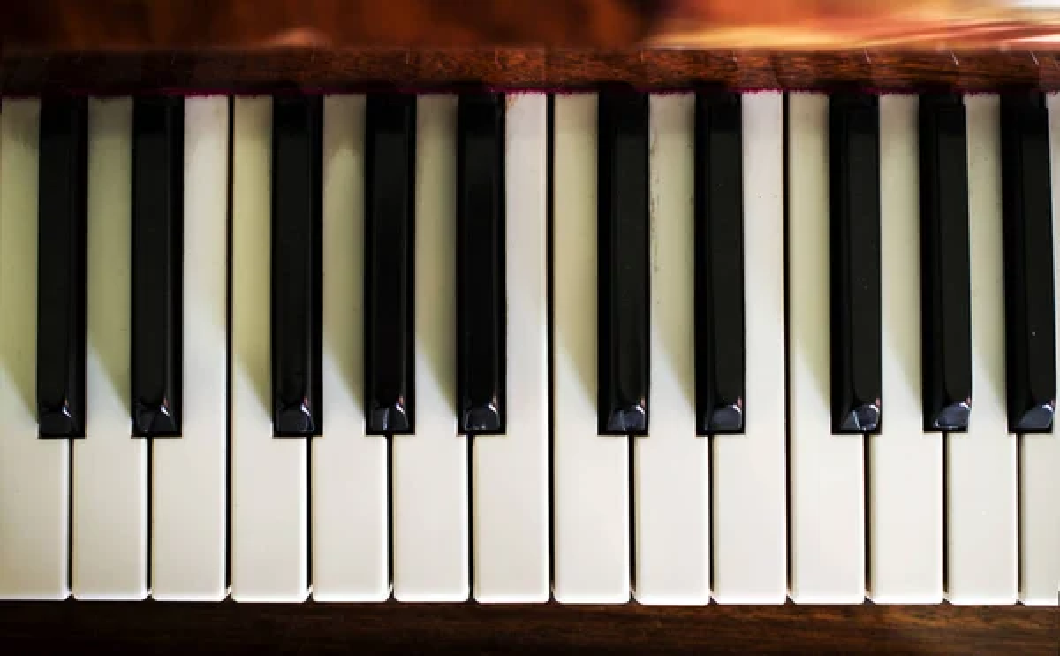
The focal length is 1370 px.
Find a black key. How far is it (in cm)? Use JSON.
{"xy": [624, 262], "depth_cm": 39.4}
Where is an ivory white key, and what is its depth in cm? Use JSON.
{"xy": [765, 382], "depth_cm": 40.2}
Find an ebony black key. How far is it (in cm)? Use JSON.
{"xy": [718, 266], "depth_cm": 39.4}
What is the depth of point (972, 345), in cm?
39.9
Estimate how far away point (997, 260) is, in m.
0.401
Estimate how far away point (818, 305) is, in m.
0.402
